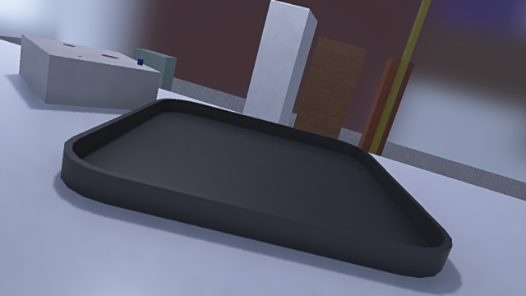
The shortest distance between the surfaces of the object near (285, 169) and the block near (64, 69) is 0.6cm.
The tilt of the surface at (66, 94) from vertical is 0°.
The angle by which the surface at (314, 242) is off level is 90°.
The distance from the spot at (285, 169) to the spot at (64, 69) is 24.7cm.
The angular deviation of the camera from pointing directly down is 75°.
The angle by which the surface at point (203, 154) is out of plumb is 90°.
